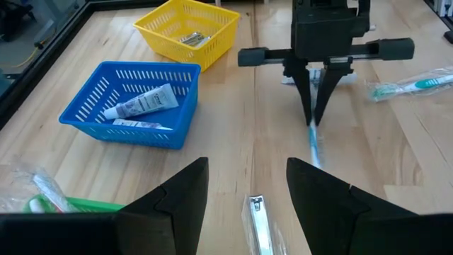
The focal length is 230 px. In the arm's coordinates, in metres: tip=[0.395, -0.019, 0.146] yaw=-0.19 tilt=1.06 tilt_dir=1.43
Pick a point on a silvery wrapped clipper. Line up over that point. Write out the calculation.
Silvery wrapped clipper: at (258, 219)
Where the gripper would land: (253, 247)
Gap right in the image ≈ 0.008 m
Gap up in the image ≈ 0.024 m
Image right, in the arm's axes = (cos(yaw), sin(yaw)) = (cos(-0.19), sin(-0.19)) = (0.982, -0.189)
Image up, in the arm's axes = (-sin(yaw), cos(yaw)) = (0.189, 0.982)
Move = gap right · image right + gap up · image up = 0.008 · (0.982, -0.189) + 0.024 · (0.189, 0.982) = (0.012, 0.022) m
Target = tip + move = (0.395, -0.019) + (0.012, 0.022) = (0.407, 0.003) m
Distance to move = √(0.012² + 0.022²) = 0.025 m
Lined up already (within 0.02 m)? 0.025 ≥ 0.02, so no
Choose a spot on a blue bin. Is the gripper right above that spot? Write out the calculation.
Blue bin: at (93, 112)
Where the gripper would land: (253, 247)
Gap right in the image ≈ -0.205 m
Gap up in the image ≈ 0.162 m
Image right, in the arm's axes = (cos(yaw), sin(yaw)) = (cos(-0.19), sin(-0.19)) = (0.982, -0.189)
Image up, in the arm's axes = (-sin(yaw), cos(yaw)) = (0.189, 0.982)
Move = gap right · image right + gap up · image up = -0.205 · (0.982, -0.189) + 0.162 · (0.189, 0.982) = (-0.171, 0.198) m
Target = tip + move = (0.395, -0.019) + (-0.171, 0.198) = (0.224, 0.179) m
Distance to move = √((-0.171)² + 0.198²) = 0.262 m
Lined up (within 0.02 m)? 0.262 ≥ 0.02, so no
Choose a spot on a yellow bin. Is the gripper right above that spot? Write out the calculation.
Yellow bin: at (211, 42)
Where the gripper would land: (253, 247)
Gap right in the image ≈ -0.043 m
Gap up in the image ≈ 0.270 m
Image right, in the arm's axes = (cos(yaw), sin(yaw)) = (cos(-0.19), sin(-0.19)) = (0.982, -0.189)
Image up, in the arm's axes = (-sin(yaw), cos(yaw)) = (0.189, 0.982)
Move = gap right · image right + gap up · image up = -0.043 · (0.982, -0.189) + 0.270 · (0.189, 0.982) = (0.009, 0.273) m
Target = tip + move = (0.395, -0.019) + (0.009, 0.273) = (0.404, 0.254) m
Distance to move = √(0.009² + 0.273²) = 0.273 m
Lined up (within 0.02 m)? 0.273 ≥ 0.02, so no
